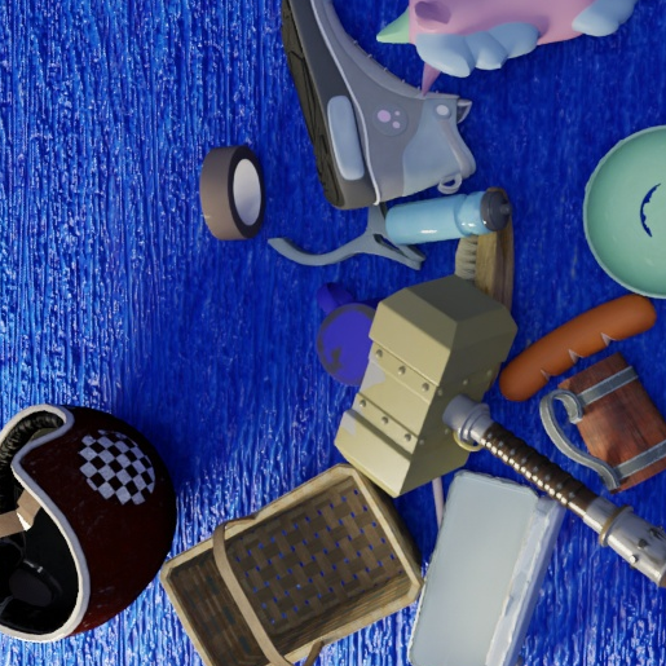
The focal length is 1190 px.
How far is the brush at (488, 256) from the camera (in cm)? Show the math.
Opposite edges: (496, 187), (496, 302)
True size across the line of sight ≈ 11.0 cm
Size in pixels = 302 − 187 = 115 px
Depth = focal length × true size / size in pixels = 1190 × 11.0 / 115 = 113.8 cm
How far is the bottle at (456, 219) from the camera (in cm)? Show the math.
Opposite edges: (384, 229), (511, 208)
True size across the line of sight ≈ 12.0 cm
Size in pixels = √((511 − 384)² + (229 − 208)²) = 129 px
Depth = focal length × true size / size in pixels = 1190 × 12.0 / 129 = 110.7 cm
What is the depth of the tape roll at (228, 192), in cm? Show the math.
Opposite edges: (232, 145), (232, 240)
True size across the line of sight ≈ 9.4 cm
Size in pixels = 240 − 145 = 95 px
Depth = focal length × true size / size in pixels = 1190 × 9.4 / 95 = 117.7 cm
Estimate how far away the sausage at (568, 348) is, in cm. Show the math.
Opposite edges: (499, 387), (650, 301)
True size across the line of sight ≈ 16.4 cm
Size in pixels = √((650 − 499)² + (387 − 301)²) = 174 px
Depth = focal length × true size / size in pixels = 1190 × 16.4 / 174 = 112.2 cm
